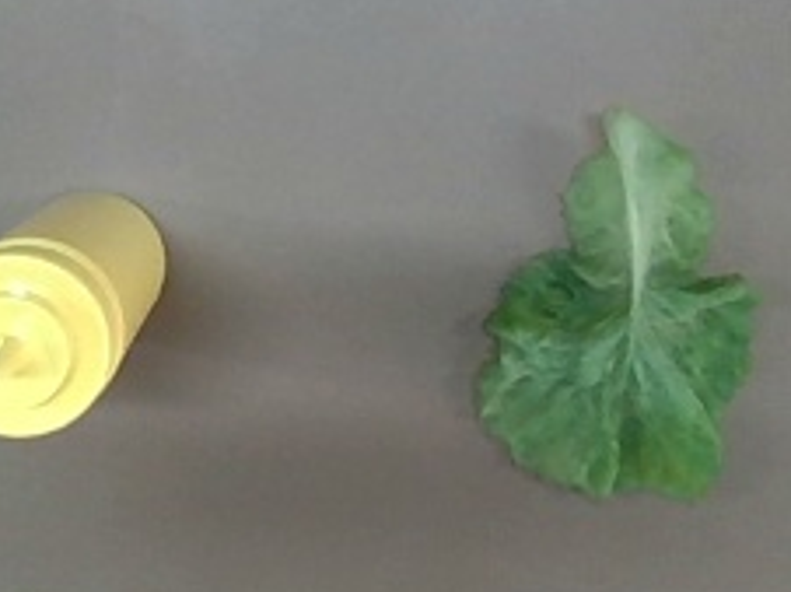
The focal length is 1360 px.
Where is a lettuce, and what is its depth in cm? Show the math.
Location: (614, 352)
Edge pixels: (557, 486), (703, 195)
Apparent size = √((703 - 557)² + (486 - 195)²) = 326 px
Physical size ≈ 14.4 cm
Distance = focal length × physical size / apparent size = 1360 × 14.4 / 326 = 60.1 cm
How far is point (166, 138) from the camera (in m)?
0.593
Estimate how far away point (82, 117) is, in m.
0.593
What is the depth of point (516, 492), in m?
0.610
